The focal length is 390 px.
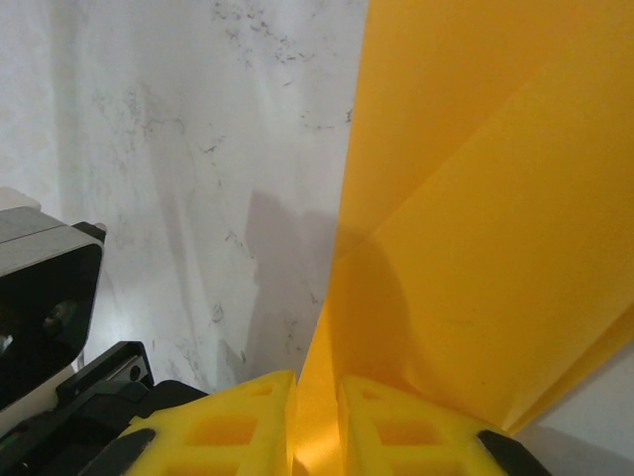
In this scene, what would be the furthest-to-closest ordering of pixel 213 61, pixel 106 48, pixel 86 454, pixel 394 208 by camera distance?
pixel 106 48 → pixel 213 61 → pixel 86 454 → pixel 394 208

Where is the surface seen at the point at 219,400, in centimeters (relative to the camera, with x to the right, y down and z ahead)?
(-1.9, 3.0, 7.4)

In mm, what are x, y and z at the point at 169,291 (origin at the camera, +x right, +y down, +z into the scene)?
(-84, 29, 223)

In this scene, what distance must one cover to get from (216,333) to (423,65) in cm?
13.8

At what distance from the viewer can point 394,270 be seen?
0.08 meters

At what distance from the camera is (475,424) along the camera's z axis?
0.07m

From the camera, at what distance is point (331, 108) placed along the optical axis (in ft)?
0.34

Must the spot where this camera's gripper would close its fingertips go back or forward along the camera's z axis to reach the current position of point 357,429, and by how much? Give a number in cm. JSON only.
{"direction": "back", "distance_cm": 2.9}

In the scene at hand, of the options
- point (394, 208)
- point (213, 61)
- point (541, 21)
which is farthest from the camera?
point (213, 61)

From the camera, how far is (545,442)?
64 millimetres

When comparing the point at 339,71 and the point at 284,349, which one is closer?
the point at 339,71

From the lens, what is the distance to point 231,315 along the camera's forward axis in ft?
0.52

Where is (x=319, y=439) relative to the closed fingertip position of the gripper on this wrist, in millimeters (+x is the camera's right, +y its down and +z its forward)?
(0, 16, 9)

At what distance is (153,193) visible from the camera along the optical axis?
239 millimetres

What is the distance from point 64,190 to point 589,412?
67.1 cm

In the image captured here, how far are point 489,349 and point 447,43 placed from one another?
0.187ft

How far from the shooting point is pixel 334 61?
0.10m

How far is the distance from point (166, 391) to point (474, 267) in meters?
0.11

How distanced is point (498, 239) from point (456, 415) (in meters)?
0.03

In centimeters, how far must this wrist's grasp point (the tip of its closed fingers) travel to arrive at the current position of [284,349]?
3.7

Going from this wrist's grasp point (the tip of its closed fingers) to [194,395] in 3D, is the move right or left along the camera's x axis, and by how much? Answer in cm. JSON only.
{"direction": "left", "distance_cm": 4.2}

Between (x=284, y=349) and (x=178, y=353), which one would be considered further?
(x=178, y=353)

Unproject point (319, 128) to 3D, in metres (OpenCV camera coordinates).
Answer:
(0.001, -0.031, 0.107)

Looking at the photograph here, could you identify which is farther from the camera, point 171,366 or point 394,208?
point 171,366

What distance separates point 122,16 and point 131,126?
3.14 inches

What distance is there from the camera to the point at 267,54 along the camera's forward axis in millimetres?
126

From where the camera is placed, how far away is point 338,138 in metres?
0.10
